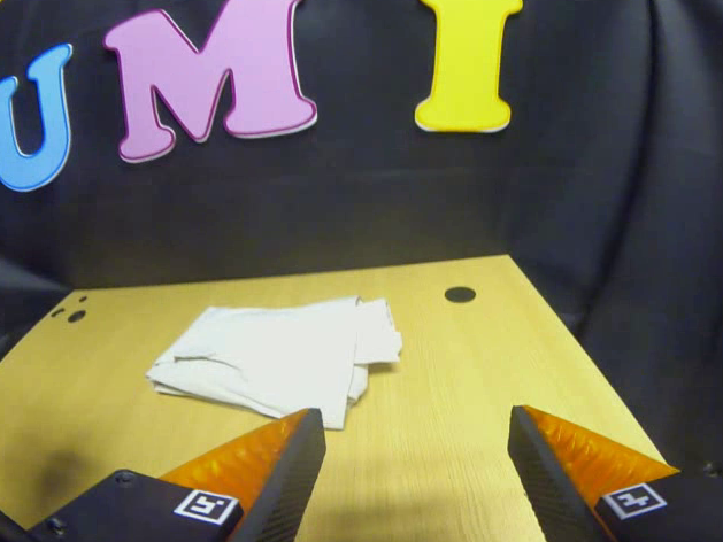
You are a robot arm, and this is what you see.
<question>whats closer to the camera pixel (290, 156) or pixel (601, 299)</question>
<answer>Pixel (290, 156)</answer>
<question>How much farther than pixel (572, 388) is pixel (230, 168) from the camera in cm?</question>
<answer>20.2 cm</answer>
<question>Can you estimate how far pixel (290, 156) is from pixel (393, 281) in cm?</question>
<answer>32.0 cm</answer>
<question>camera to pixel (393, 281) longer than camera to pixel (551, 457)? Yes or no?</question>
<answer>Yes</answer>
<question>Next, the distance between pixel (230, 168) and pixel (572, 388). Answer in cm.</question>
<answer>64.9 cm</answer>
